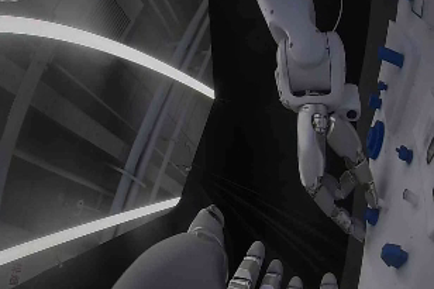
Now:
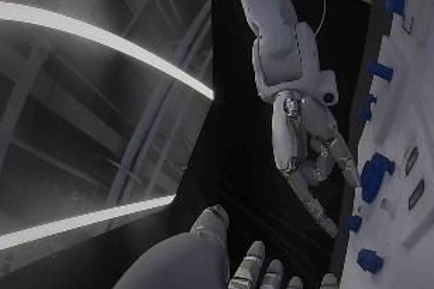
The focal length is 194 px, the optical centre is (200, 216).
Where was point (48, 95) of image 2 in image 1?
[49, 105]
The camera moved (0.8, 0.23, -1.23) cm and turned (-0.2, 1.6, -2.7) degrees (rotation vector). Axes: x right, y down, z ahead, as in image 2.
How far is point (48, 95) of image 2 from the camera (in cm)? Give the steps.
Match in image 1: (49, 105)
Lens distortion: too large to triangulate
Depth by eye: about 143.7 cm
